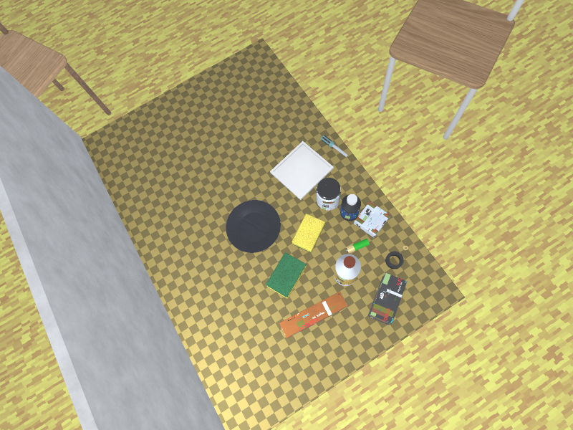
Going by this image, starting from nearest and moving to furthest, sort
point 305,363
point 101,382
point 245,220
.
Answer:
point 101,382 → point 305,363 → point 245,220

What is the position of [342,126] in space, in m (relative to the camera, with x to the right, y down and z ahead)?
(0.311, -0.490, 2.179)

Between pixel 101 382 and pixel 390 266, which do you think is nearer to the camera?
pixel 101 382

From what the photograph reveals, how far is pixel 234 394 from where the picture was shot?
1.107 metres

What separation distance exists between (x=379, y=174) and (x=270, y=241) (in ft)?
3.419

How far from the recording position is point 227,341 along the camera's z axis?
1.156 m

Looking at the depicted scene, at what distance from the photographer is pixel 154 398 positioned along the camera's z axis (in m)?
0.797

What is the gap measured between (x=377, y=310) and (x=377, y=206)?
32.5cm

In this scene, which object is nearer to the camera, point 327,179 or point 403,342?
point 327,179

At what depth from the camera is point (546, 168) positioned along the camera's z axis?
2003 mm

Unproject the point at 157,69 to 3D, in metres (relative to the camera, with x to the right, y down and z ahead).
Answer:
(-0.794, -0.895, 2.417)

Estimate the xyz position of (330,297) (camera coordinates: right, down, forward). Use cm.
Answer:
(12.7, 23.8, 113.5)

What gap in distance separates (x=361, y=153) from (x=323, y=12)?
99.9cm

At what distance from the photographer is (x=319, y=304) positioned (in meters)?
1.131

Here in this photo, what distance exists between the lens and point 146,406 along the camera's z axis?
29.47 inches

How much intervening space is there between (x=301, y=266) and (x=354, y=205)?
0.239 meters

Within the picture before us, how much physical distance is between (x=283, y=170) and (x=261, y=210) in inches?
6.14

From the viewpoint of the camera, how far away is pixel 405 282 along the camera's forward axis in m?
1.095

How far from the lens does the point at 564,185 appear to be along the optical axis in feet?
6.447

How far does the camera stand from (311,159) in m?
1.320

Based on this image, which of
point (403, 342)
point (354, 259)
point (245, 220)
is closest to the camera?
point (354, 259)

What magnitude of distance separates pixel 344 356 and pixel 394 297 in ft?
0.725
